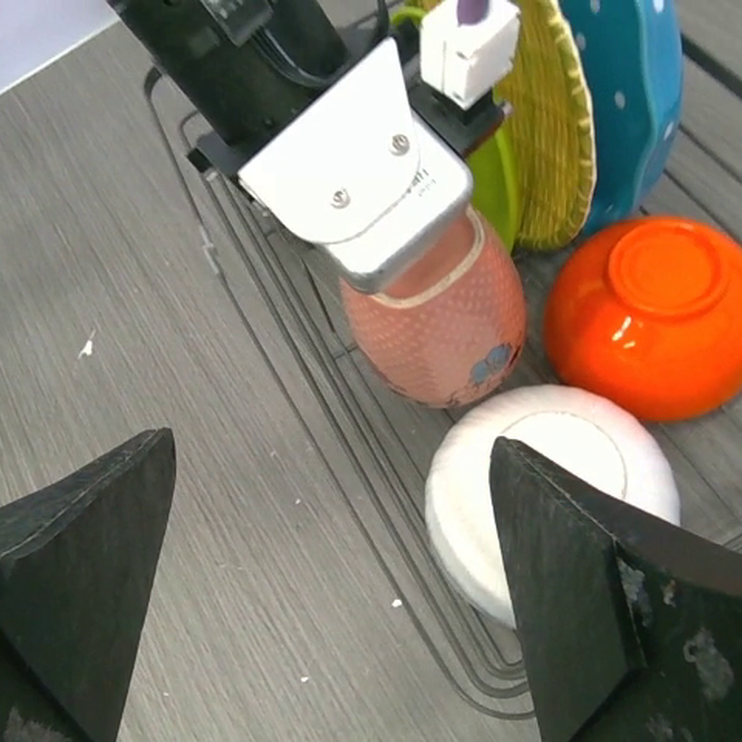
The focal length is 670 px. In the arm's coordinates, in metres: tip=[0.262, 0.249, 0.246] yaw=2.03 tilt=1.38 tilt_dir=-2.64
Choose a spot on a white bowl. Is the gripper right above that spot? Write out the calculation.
White bowl: at (566, 421)
Where the gripper would land: (425, 609)
Error right in the picture ≈ 0.072 m
Error up in the picture ≈ 0.062 m
Picture right, in the arm's axes = (cos(yaw), sin(yaw)) = (cos(2.03), sin(2.03)) = (-0.443, 0.896)
Picture up, in the arm's axes = (-sin(yaw), cos(yaw)) = (-0.896, -0.443)
Move = error right * picture right + error up * picture up = 0.072 * (-0.443, 0.896) + 0.062 * (-0.896, -0.443) = (-0.087, 0.037) m
New position = tip + move = (0.262, 0.249) + (-0.087, 0.037) = (0.175, 0.286) m
Length of the move = sqrt((-0.087)^2 + 0.037^2) = 0.095 m
Lined up (within 0.02 m)? 0.095 >= 0.02, so no
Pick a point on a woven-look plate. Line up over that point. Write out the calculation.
Woven-look plate: at (543, 88)
Where the gripper would land: (425, 609)
Error right in the picture ≈ 0.080 m
Error up in the picture ≈ 0.207 m
Picture right, in the arm's axes = (cos(yaw), sin(yaw)) = (cos(2.03), sin(2.03)) = (-0.443, 0.896)
Picture up, in the arm's axes = (-sin(yaw), cos(yaw)) = (-0.896, -0.443)
Move = error right * picture right + error up * picture up = 0.080 * (-0.443, 0.896) + 0.207 * (-0.896, -0.443) = (-0.221, -0.020) m
New position = tip + move = (0.262, 0.249) + (-0.221, -0.020) = (0.041, 0.229) m
Length of the move = sqrt((-0.221)^2 + (-0.020)^2) = 0.222 m
Lined up to begin with (within 0.02 m)? 0.222 >= 0.02, so no
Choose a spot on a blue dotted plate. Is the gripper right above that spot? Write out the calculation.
Blue dotted plate: at (622, 34)
Where the gripper would land: (425, 609)
Error right in the picture ≈ 0.110 m
Error up in the picture ≈ 0.201 m
Picture right, in the arm's axes = (cos(yaw), sin(yaw)) = (cos(2.03), sin(2.03)) = (-0.443, 0.896)
Picture up, in the arm's axes = (-sin(yaw), cos(yaw)) = (-0.896, -0.443)
Move = error right * picture right + error up * picture up = 0.110 * (-0.443, 0.896) + 0.201 * (-0.896, -0.443) = (-0.229, 0.010) m
New position = tip + move = (0.262, 0.249) + (-0.229, 0.010) = (0.033, 0.259) m
Length of the move = sqrt((-0.229)^2 + 0.010^2) = 0.229 m
Lined up (within 0.02 m)? 0.229 >= 0.02, so no
